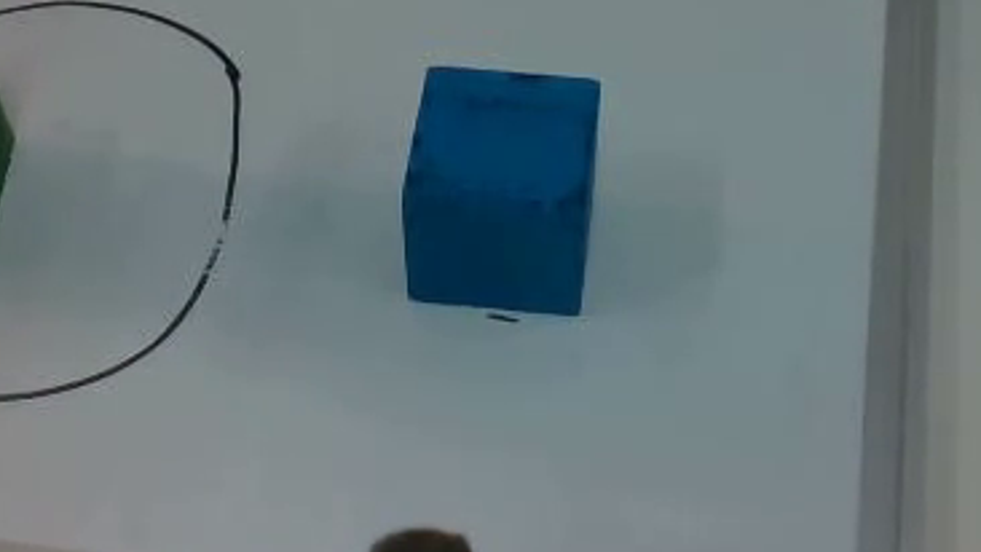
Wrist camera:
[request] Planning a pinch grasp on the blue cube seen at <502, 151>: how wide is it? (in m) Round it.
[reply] That'd be about 0.05 meters.
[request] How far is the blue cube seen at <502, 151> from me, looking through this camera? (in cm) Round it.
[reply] Maybe 44 centimeters.
